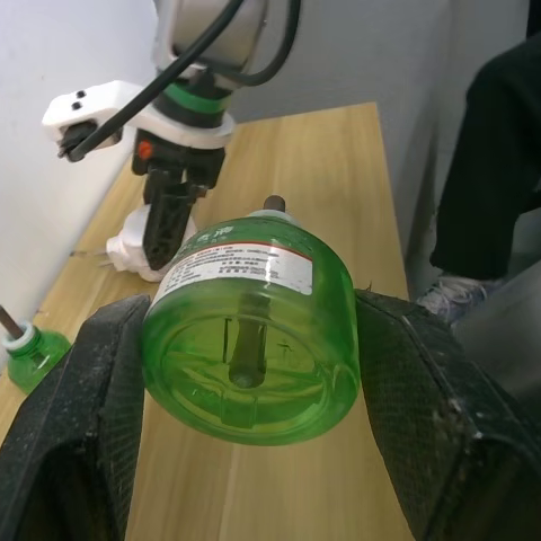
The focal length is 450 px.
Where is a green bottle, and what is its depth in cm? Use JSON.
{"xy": [244, 265], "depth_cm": 8.5}
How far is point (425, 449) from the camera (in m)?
0.06
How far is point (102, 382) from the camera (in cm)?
6.3
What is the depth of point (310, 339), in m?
0.08
